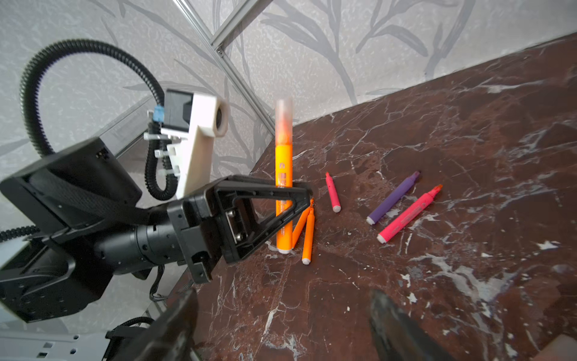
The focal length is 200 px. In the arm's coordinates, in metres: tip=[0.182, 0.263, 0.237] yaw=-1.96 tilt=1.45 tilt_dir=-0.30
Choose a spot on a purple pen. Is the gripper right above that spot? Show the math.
Purple pen: at (391, 199)
Spot straight below the gripper: below the image
Gap right in the image ~ 0.080 m
Gap up in the image ~ 0.212 m
Image right, in the arm's axes = (cos(yaw), sin(yaw)) = (cos(-1.96), sin(-1.96)) = (-0.379, -0.925)
Image up, in the arm's axes = (-sin(yaw), cos(yaw)) = (0.925, -0.379)
Move = gap right * image right + gap up * image up = 0.080 * (-0.379, -0.925) + 0.212 * (0.925, -0.379) = (0.166, -0.154) m
Target = tip + move = (0.182, 0.263) + (0.166, -0.154) = (0.348, 0.109) m
Length of the move = sqrt(0.166**2 + (-0.154)**2) = 0.226 m
Lined up (within 0.02 m)? 0.226 >= 0.02, so no
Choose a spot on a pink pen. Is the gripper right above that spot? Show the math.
Pink pen: at (333, 194)
Spot straight below the gripper: below the image
Gap right in the image ~ -0.008 m
Gap up in the image ~ 0.286 m
Image right, in the arm's axes = (cos(yaw), sin(yaw)) = (cos(-1.96), sin(-1.96)) = (-0.379, -0.925)
Image up, in the arm's axes = (-sin(yaw), cos(yaw)) = (0.925, -0.379)
Move = gap right * image right + gap up * image up = -0.008 * (-0.379, -0.925) + 0.286 * (0.925, -0.379) = (0.268, -0.101) m
Target = tip + move = (0.182, 0.263) + (0.268, -0.101) = (0.450, 0.162) m
Length of the move = sqrt(0.268**2 + (-0.101)**2) = 0.286 m
Lined up (within 0.02 m)? 0.286 >= 0.02, so no
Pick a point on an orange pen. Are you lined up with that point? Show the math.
Orange pen: at (307, 250)
Spot straight below the gripper: below the image
Gap right in the image ~ -0.086 m
Gap up in the image ~ 0.192 m
Image right, in the arm's axes = (cos(yaw), sin(yaw)) = (cos(-1.96), sin(-1.96)) = (-0.379, -0.925)
Image up, in the arm's axes = (-sin(yaw), cos(yaw)) = (0.925, -0.379)
Move = gap right * image right + gap up * image up = -0.086 * (-0.379, -0.925) + 0.192 * (0.925, -0.379) = (0.210, 0.007) m
Target = tip + move = (0.182, 0.263) + (0.210, 0.007) = (0.392, 0.270) m
Length of the move = sqrt(0.210**2 + 0.007**2) = 0.210 m
Lined up (within 0.02 m)? 0.210 >= 0.02, so no
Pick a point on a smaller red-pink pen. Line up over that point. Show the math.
Smaller red-pink pen: at (401, 221)
Spot straight below the gripper: below the image
Gap right in the image ~ 0.075 m
Gap up in the image ~ 0.169 m
Image right, in the arm's axes = (cos(yaw), sin(yaw)) = (cos(-1.96), sin(-1.96)) = (-0.379, -0.925)
Image up, in the arm's axes = (-sin(yaw), cos(yaw)) = (0.925, -0.379)
Move = gap right * image right + gap up * image up = 0.075 * (-0.379, -0.925) + 0.169 * (0.925, -0.379) = (0.128, -0.133) m
Target = tip + move = (0.182, 0.263) + (0.128, -0.133) = (0.310, 0.130) m
Length of the move = sqrt(0.128**2 + (-0.133)**2) = 0.185 m
Lined up before the move (within 0.02 m)? 0.185 >= 0.02, so no
